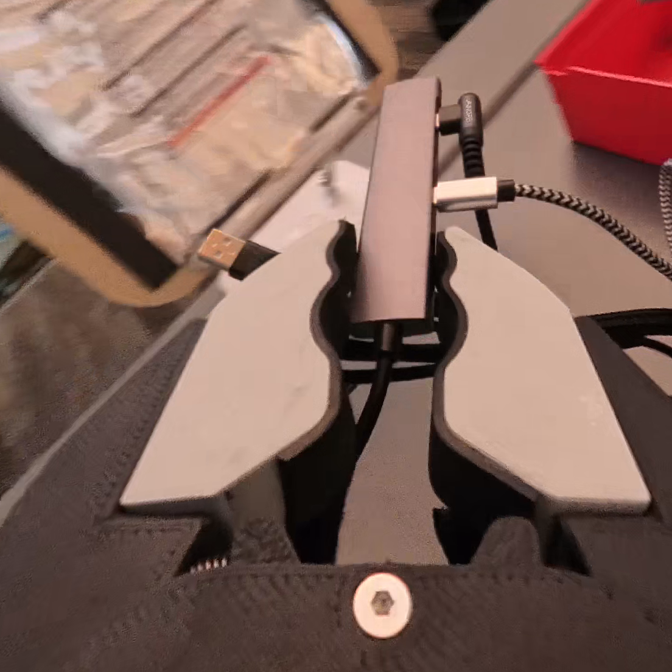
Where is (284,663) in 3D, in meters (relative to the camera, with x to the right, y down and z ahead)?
(-0.004, 0.029, 0.052)

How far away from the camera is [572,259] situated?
40.1cm

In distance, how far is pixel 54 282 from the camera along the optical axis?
256.2 centimetres

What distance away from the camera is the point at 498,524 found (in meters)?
0.06

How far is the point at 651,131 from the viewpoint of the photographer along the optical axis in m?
0.36

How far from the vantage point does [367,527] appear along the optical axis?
0.40 meters

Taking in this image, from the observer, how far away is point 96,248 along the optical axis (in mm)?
408

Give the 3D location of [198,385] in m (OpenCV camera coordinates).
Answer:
(-0.021, 0.006, 0.086)

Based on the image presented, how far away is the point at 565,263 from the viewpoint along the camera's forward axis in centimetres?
40.3

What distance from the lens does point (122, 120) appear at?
38.3 cm

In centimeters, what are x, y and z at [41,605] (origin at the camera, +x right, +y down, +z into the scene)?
(-3.1, 2.8, 6.3)

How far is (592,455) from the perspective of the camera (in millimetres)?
68
